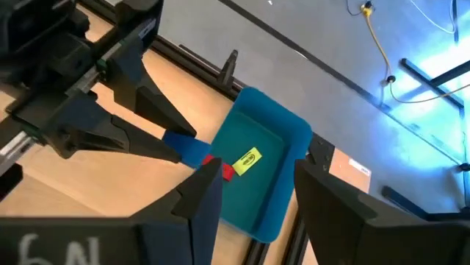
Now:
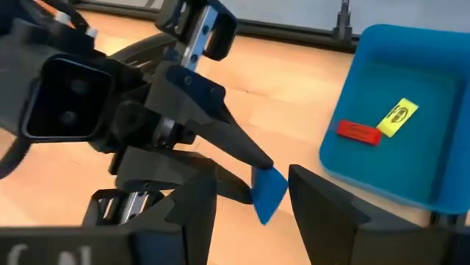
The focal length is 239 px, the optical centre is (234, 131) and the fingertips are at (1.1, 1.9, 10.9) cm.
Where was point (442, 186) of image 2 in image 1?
[262, 220]
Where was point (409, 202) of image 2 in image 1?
[241, 232]
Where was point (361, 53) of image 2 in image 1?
[237, 103]
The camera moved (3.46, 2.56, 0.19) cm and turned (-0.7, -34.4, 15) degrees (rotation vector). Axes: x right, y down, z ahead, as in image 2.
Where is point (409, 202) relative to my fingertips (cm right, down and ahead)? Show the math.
Same point in image 1: (241, 232)
Lens distortion: small, but the shift is too small to rely on once the turn is undone
Depth by eye ≈ 23.8 cm
Right of the camera ≈ 17.7 cm
Down from the camera ≈ 7.1 cm
From the fingertips = (right, down, depth) - fingertips = (17.7, 7.1, 23.8) - (1.1, 1.9, 10.9) = (16.6, 5.2, 12.9) cm
Between the fingers? no
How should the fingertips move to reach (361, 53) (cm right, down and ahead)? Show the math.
Same point in image 1: (237, 103)
Lens distortion: small, but the shift is too small to rely on once the turn is undone
Depth by eye ≈ 30.0 cm
Right of the camera ≈ 16.2 cm
Down from the camera ≈ -9.9 cm
From the fingertips = (right, down, depth) - fingertips = (16.2, -9.9, 30.0) - (1.1, 1.9, 10.9) = (15.1, -11.8, 19.1) cm
Between the fingers? no
